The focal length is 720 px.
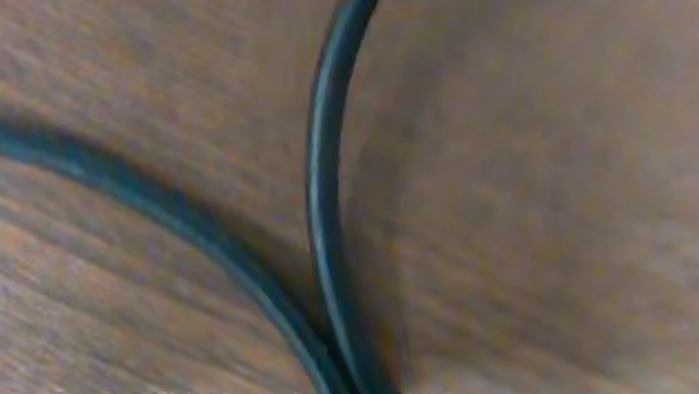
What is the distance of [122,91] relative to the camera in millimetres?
130

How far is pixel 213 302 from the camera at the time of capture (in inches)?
4.98

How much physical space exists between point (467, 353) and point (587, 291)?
0.079 ft

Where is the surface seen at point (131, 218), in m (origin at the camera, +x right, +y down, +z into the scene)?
(-0.038, 0.004, 0.128)

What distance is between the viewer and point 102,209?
12.9 cm

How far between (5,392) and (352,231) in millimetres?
66

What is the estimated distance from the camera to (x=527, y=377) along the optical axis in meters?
0.124

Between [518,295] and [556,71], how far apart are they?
0.134 feet

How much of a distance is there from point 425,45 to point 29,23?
0.071 metres

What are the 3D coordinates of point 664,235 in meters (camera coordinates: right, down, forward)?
(0.057, 0.007, 0.125)

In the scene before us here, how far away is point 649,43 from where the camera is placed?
0.129m

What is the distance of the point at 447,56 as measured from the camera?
0.129 meters

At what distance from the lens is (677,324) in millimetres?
124

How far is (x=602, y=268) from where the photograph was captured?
4.93 inches

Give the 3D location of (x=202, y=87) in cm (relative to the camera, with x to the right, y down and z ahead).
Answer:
(-2.6, -1.9, 13.0)

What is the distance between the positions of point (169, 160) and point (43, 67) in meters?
0.028

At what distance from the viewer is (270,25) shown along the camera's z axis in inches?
5.15

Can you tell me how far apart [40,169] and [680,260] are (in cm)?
11.5
